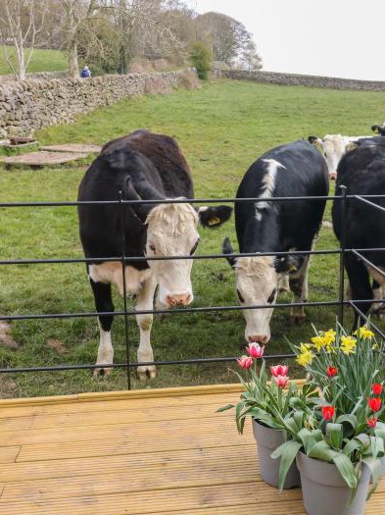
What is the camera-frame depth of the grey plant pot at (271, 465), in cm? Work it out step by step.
Opposite edges: (264, 424), (276, 488)
Physical span across the line of sight ≈ 27.6 cm
Span in the image = √((276 - 264)² + (488 - 424)²) = 65 px
Focal length ≈ 580 px
Distance from the camera = focal length · physical span / span in the image = 580 · 27.6 / 65 = 246.3 cm
